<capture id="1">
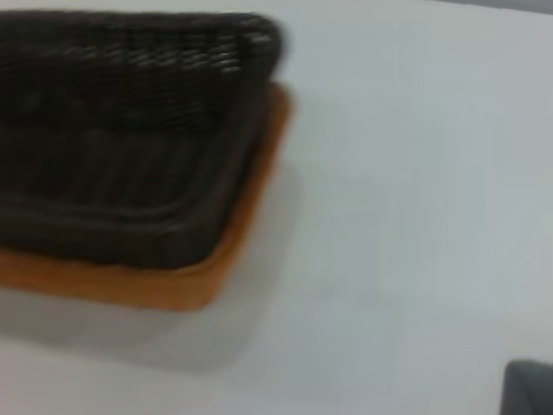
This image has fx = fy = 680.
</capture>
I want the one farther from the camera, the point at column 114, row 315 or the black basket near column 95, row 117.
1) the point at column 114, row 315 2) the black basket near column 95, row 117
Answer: 2) the black basket near column 95, row 117
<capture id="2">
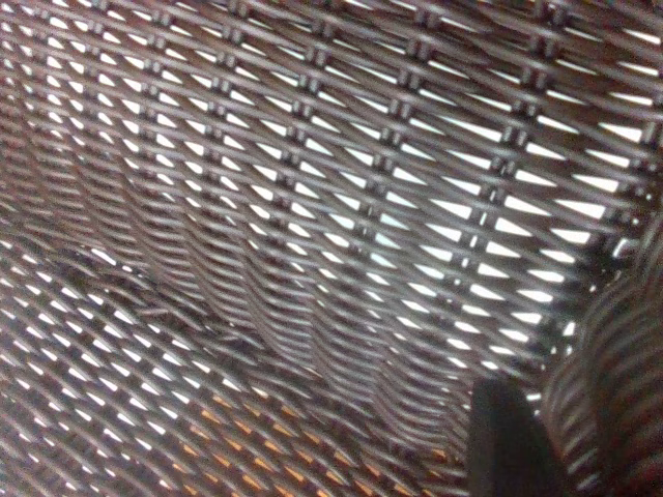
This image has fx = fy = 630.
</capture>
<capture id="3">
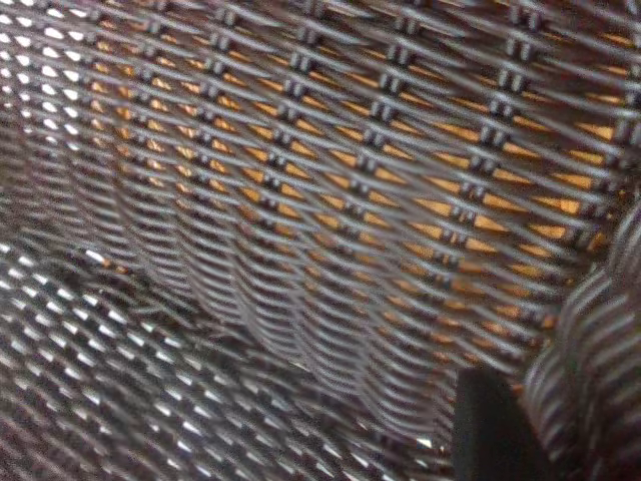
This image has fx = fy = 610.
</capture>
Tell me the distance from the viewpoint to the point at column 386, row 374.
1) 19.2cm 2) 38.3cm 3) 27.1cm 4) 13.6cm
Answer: 1) 19.2cm
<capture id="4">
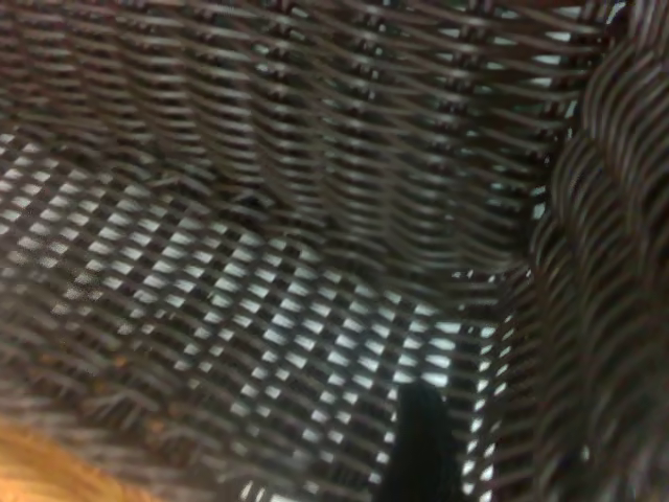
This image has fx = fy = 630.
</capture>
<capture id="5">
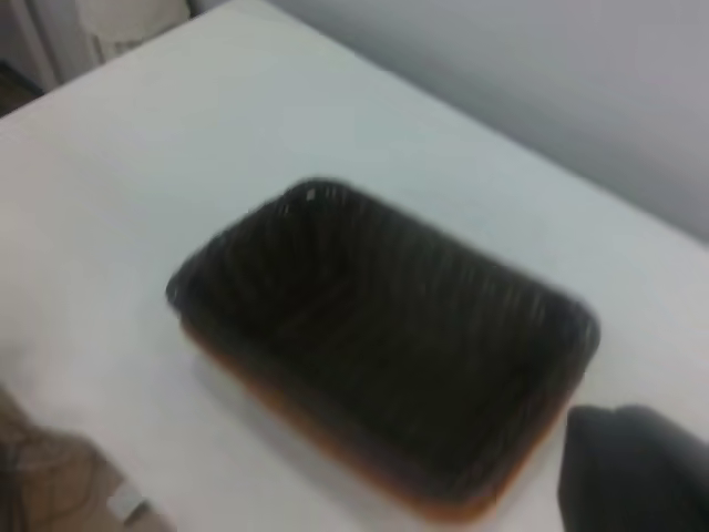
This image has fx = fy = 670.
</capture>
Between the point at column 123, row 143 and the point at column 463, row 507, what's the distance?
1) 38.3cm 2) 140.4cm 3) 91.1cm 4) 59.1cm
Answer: 4) 59.1cm
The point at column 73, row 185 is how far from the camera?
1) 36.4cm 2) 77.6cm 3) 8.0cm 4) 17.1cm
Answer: 2) 77.6cm
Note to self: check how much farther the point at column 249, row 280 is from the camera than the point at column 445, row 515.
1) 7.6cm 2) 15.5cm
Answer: 2) 15.5cm
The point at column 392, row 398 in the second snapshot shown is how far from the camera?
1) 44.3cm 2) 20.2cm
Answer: 2) 20.2cm
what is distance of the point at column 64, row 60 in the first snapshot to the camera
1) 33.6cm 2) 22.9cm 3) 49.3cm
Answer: 3) 49.3cm
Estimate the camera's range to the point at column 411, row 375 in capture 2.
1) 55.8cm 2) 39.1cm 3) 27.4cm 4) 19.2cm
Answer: 4) 19.2cm
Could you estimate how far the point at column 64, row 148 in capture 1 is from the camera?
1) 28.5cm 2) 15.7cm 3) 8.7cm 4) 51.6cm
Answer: 4) 51.6cm
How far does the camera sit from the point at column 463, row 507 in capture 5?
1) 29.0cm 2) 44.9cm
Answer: 2) 44.9cm
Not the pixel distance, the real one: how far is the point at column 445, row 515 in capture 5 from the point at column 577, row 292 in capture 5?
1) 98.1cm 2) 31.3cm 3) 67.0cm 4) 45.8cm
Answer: 2) 31.3cm
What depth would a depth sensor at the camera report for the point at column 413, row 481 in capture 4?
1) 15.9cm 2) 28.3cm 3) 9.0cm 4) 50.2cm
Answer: 3) 9.0cm
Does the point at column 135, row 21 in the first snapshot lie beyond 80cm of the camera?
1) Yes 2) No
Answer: 2) No
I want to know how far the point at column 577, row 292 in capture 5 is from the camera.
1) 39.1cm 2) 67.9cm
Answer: 2) 67.9cm
